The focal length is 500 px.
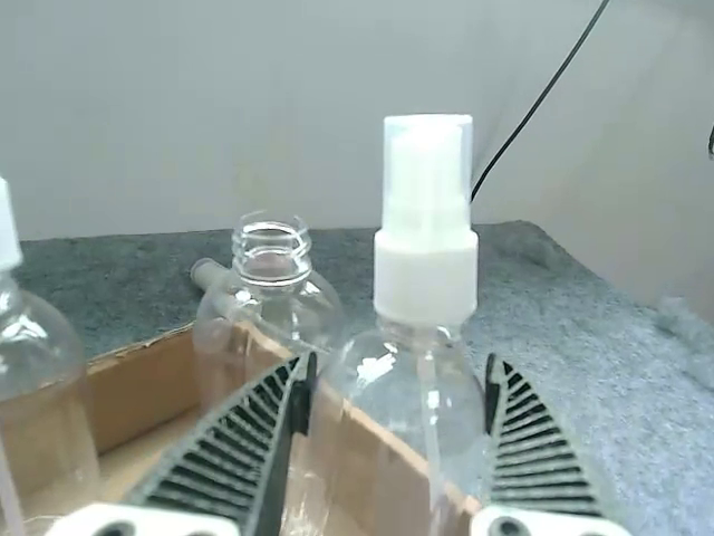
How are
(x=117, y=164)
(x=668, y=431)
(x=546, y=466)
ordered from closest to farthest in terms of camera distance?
1. (x=546, y=466)
2. (x=668, y=431)
3. (x=117, y=164)

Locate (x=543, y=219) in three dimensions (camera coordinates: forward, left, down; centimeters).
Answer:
(49.5, -17.1, -4.9)

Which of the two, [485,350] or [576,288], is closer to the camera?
[485,350]

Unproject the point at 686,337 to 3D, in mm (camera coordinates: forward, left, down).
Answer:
(343, -216, 47)

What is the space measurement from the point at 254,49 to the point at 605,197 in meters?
0.379

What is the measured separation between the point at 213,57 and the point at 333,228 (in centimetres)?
14.9

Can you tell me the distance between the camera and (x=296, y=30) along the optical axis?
31.0cm

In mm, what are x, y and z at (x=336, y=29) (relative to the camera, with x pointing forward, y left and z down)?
(320, 21, -152)

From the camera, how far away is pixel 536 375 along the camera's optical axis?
0.278 m

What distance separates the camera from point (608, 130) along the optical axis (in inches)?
18.47

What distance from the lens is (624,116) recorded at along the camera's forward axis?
46.8 cm

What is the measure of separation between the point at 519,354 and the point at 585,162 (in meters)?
0.266

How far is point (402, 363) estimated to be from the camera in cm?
11.9

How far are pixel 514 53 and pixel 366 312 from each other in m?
0.235

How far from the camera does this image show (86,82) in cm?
27.8

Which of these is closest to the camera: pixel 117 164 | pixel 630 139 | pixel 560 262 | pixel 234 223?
pixel 117 164

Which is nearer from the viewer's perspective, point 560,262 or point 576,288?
point 576,288

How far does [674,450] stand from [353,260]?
0.216 m

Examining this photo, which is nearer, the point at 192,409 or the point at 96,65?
the point at 192,409

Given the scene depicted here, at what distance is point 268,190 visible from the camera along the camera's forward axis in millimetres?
356

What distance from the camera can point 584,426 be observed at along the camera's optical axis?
0.822 ft

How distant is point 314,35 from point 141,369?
231 mm

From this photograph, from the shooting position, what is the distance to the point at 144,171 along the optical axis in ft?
1.031
